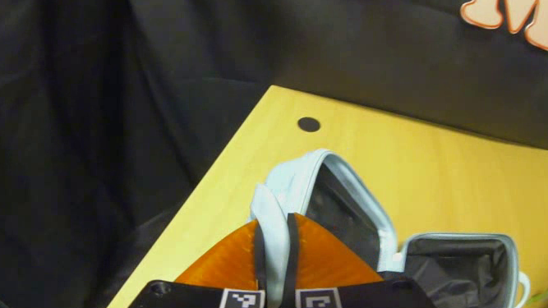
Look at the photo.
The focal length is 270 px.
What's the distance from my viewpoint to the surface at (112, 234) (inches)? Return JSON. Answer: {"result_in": 30.0}
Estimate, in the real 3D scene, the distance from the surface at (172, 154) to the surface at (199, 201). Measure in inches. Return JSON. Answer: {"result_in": 20.0}
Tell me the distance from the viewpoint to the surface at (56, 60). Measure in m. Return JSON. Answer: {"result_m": 0.381}
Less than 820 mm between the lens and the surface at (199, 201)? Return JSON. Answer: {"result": true}
